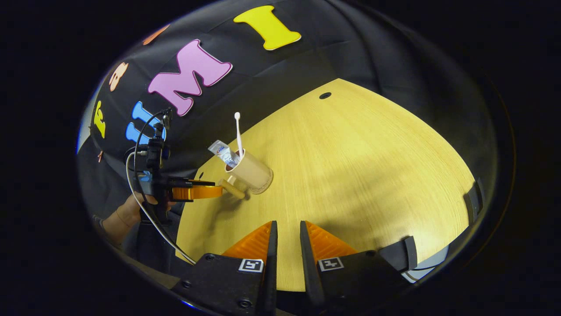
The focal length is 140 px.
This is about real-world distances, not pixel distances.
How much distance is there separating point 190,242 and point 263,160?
558 millimetres

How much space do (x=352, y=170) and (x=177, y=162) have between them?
99.8 centimetres

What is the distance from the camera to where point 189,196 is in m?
0.255

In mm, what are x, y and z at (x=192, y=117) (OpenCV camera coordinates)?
(-451, -254, 575)

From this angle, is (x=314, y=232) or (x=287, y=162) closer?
(x=314, y=232)

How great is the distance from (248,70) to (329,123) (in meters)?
0.421

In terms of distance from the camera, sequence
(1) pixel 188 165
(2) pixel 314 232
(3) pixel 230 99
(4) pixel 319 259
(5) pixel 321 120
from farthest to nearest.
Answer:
(1) pixel 188 165 → (3) pixel 230 99 → (5) pixel 321 120 → (2) pixel 314 232 → (4) pixel 319 259

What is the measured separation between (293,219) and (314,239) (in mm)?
143

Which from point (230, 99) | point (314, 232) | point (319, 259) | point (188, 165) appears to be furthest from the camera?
point (188, 165)

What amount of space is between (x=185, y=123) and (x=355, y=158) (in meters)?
0.767

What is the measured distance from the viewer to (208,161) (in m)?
0.848

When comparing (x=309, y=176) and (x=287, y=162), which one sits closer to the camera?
(x=309, y=176)

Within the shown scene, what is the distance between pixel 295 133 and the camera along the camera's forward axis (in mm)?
430

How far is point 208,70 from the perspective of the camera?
15.96 inches

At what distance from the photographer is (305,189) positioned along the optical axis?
272 mm

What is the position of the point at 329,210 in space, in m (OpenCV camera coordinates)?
(0.080, 0.091, 0.212)

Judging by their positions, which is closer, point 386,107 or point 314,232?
point 314,232

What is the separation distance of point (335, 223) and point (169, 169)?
1105mm

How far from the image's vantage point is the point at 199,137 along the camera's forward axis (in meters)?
0.691

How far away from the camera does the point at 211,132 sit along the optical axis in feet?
2.245

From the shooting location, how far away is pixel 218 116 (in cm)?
61.8

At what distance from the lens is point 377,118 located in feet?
0.842

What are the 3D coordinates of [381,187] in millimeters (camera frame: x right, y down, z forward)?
(156, 46, 175)
